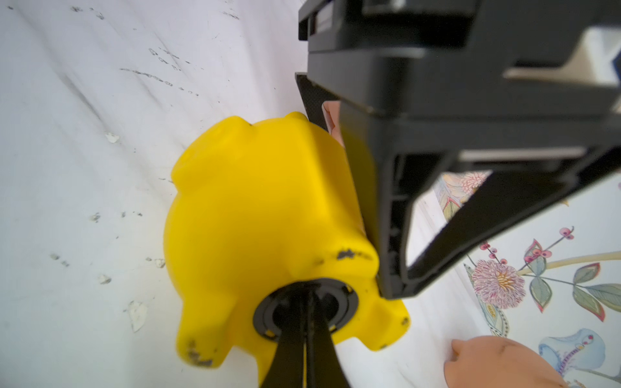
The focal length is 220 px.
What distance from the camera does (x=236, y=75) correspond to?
210 millimetres

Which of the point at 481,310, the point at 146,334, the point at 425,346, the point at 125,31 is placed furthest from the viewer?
the point at 481,310

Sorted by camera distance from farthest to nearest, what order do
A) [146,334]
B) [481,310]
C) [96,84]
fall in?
[481,310] → [96,84] → [146,334]

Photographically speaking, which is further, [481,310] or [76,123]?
[481,310]

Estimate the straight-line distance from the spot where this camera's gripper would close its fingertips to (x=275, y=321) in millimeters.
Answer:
14

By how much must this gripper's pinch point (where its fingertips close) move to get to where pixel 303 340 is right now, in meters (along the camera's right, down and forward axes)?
(-0.001, -0.004, -0.025)

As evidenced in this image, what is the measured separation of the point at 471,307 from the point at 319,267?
0.479m

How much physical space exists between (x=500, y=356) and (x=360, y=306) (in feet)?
0.904

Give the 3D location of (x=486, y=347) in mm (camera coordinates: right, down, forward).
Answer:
(218, 178, 258)

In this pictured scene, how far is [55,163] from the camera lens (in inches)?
4.30

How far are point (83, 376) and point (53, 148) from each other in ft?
0.333

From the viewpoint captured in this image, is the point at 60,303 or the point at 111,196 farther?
the point at 111,196

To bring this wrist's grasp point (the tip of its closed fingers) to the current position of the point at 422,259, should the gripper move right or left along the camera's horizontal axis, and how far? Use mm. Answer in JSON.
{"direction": "right", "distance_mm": 44}

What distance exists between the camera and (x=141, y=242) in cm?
12.1

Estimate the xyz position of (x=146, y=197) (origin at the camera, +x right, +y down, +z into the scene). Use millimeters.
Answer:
(-93, 6, 129)

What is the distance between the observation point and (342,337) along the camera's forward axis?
0.336 feet

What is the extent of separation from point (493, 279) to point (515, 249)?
74 mm

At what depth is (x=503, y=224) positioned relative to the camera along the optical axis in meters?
0.062

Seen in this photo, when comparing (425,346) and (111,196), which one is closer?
(111,196)

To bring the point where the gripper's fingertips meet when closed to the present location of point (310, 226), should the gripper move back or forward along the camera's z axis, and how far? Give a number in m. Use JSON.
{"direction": "back", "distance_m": 0.026}

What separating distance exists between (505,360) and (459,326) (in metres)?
0.105

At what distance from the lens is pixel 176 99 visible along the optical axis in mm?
162

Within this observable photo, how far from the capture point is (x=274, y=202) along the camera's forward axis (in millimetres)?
74

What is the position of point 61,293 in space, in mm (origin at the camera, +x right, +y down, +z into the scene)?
(-108, 45, 97)

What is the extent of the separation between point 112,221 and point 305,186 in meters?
0.112

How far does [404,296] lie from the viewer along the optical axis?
3.38 inches

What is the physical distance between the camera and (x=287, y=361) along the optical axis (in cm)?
6.2
